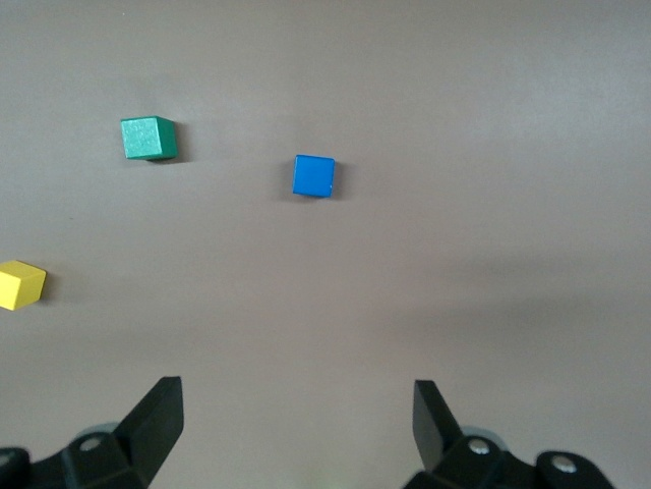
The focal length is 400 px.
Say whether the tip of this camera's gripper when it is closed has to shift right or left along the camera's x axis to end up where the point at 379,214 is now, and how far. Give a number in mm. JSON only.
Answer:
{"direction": "right", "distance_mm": 84}

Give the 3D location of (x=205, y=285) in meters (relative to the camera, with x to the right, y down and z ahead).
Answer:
(-0.180, 0.059, 0.581)

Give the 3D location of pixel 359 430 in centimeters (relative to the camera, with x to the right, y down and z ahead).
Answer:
(5.0, 29.0, 61.8)

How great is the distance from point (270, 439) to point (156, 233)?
0.37 metres

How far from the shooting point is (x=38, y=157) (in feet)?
1.81

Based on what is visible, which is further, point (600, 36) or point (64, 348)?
point (64, 348)

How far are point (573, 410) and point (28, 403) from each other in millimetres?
856

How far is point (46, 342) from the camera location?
60.1 centimetres

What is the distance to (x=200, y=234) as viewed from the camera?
56.8 cm

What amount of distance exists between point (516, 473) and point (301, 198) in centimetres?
48.0

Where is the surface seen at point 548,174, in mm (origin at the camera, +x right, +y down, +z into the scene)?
(307, -99, 545)

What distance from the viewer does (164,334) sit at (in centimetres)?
59.6

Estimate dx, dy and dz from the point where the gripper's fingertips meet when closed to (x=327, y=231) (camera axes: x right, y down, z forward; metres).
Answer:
(0.009, -0.080, 0.400)

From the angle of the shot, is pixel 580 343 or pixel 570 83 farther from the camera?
pixel 580 343

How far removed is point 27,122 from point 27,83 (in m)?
0.05

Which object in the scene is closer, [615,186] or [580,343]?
[615,186]

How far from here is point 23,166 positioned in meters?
0.56

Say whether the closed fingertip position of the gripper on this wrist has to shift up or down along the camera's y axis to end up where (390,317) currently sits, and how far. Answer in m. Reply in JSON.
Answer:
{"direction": "down", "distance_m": 0.046}

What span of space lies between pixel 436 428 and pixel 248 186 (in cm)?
48.2

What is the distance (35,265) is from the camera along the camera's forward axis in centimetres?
57.9

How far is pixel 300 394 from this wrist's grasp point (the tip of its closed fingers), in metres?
0.48

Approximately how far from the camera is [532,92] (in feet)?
1.73

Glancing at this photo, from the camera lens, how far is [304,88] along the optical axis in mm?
531

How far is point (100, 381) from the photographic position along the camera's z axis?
2.006 feet

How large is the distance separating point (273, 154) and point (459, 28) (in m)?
0.30
